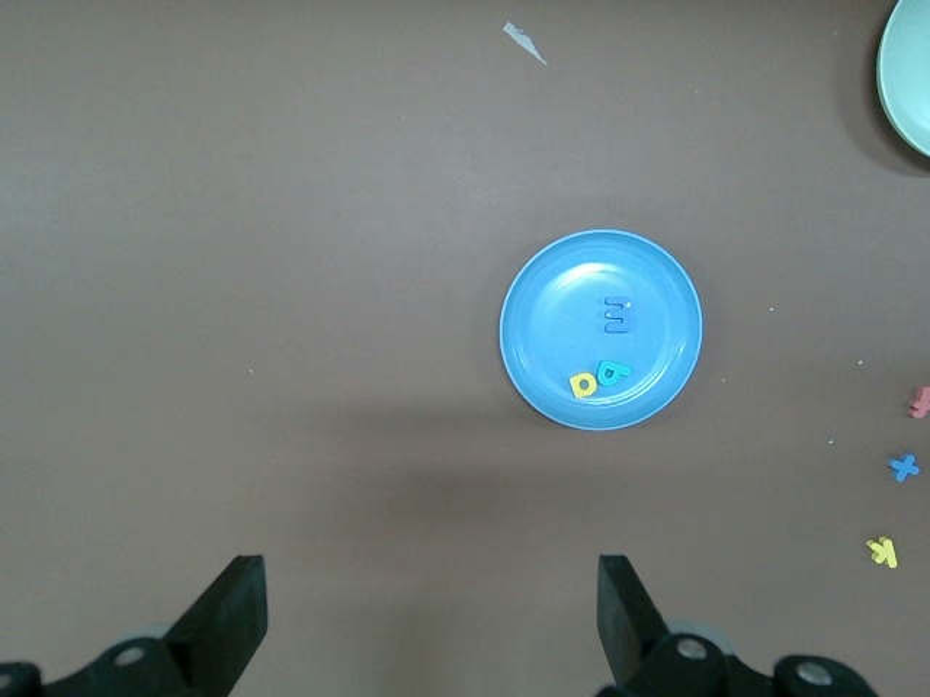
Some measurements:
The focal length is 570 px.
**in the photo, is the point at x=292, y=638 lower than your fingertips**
Yes.

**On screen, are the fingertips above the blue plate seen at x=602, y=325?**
No.

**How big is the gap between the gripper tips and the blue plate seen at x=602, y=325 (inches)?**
Close to 17.2 in.

